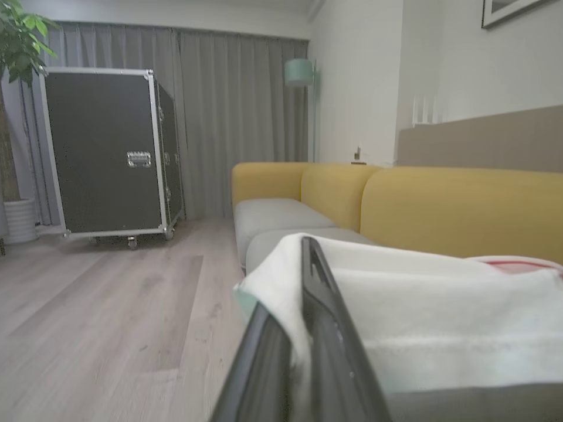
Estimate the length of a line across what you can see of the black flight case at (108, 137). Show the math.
Physical span ≈ 116.3 cm
Opposite edges: (103, 68), (117, 237)
Span in pixels = √((117 − 103)² + (237 − 68)²) = 170 px
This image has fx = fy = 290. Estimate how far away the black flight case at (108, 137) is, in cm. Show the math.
Depth = focal length × physical span ÷ span in pixels = 290 × 116.3 ÷ 170 = 198.4 cm
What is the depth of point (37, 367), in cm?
94.3
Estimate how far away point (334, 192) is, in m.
1.813
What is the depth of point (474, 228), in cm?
81.4
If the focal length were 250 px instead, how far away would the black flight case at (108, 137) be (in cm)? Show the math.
Depth = focal length × physical span ÷ span in pixels = 250 × 116.3 ÷ 170 = 171.0 cm
